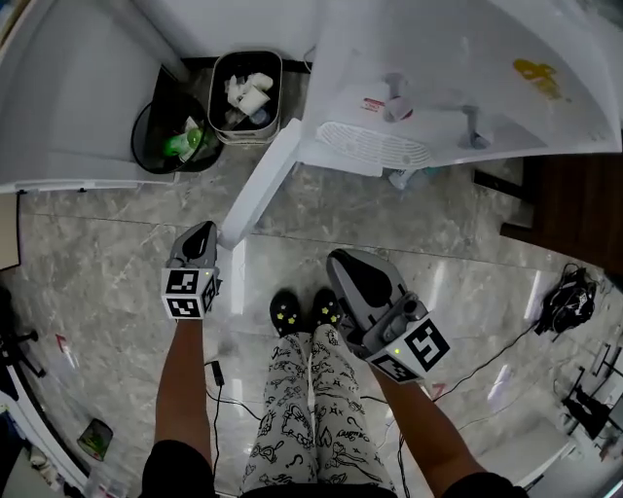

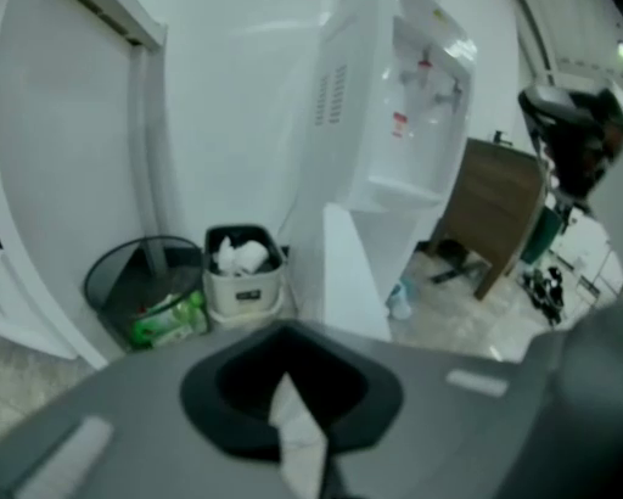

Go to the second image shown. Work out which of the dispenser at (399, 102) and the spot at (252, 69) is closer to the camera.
dispenser at (399, 102)

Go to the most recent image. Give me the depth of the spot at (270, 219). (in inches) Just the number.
24.4

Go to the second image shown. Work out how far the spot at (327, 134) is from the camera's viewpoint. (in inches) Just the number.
13.6

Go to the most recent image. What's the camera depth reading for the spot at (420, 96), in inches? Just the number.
10.4

